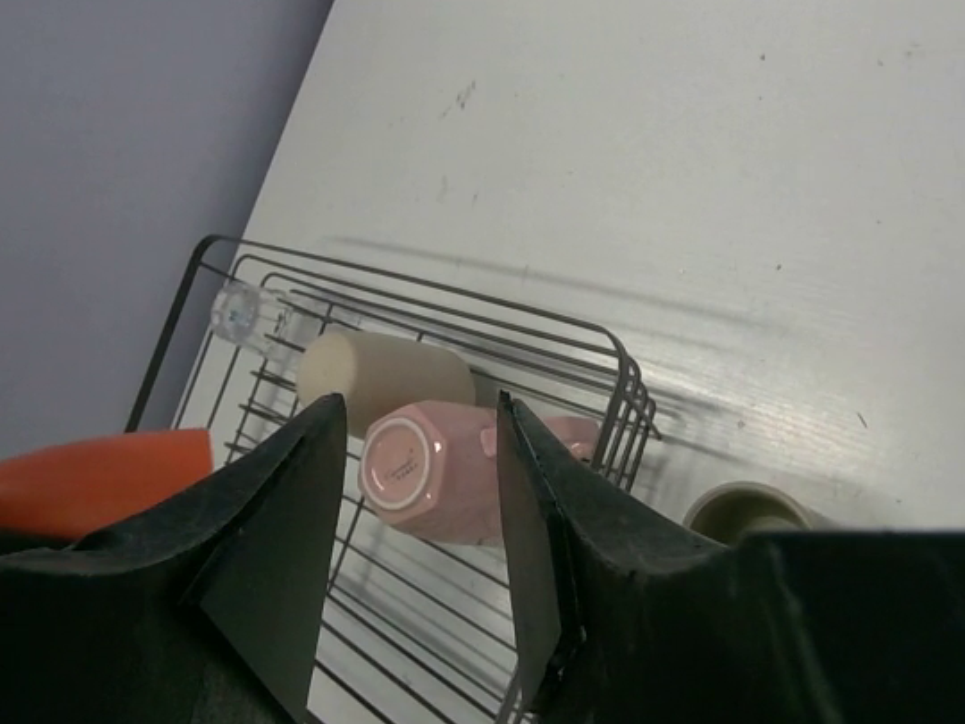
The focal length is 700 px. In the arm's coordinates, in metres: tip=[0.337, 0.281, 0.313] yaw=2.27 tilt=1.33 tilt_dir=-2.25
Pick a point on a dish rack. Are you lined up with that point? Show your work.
Dish rack: at (415, 671)
Spot straight below the gripper: (784, 530)
Error right in the picture ≈ -0.250 m
Error up in the picture ≈ -0.078 m
Picture right, in the arm's axes = (cos(yaw), sin(yaw)) = (cos(2.27), sin(2.27)) = (-0.644, 0.765)
Picture up, in the arm's axes = (-sin(yaw), cos(yaw)) = (-0.765, -0.644)
Move = error right × picture right + error up × picture up = -0.250 × (-0.644, 0.765) + (-0.078) × (-0.765, -0.644) = (0.221, -0.141) m
Target = tip + move = (0.337, 0.281) + (0.221, -0.141) = (0.558, 0.140) m
Distance to move = √(0.221² + (-0.141)²) = 0.262 m
Lined up (within 0.02 m)? 0.262 ≥ 0.02, so no
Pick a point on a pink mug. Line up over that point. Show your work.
Pink mug: at (426, 478)
Spot straight below the gripper: (784, 530)
Error right in the picture ≈ -0.130 m
Error up in the picture ≈ 0.022 m
Picture right, in the arm's axes = (cos(yaw), sin(yaw)) = (cos(2.27), sin(2.27)) = (-0.644, 0.765)
Picture up, in the arm's axes = (-sin(yaw), cos(yaw)) = (-0.765, -0.644)
Move = error right × picture right + error up × picture up = -0.130 × (-0.644, 0.765) + 0.022 × (-0.765, -0.644) = (0.067, -0.114) m
Target = tip + move = (0.337, 0.281) + (0.067, -0.114) = (0.404, 0.167) m
Distance to move = √(0.067² + (-0.114)²) = 0.132 m
Lined up to begin with (within 0.02 m)? 0.132 ≥ 0.02, so no
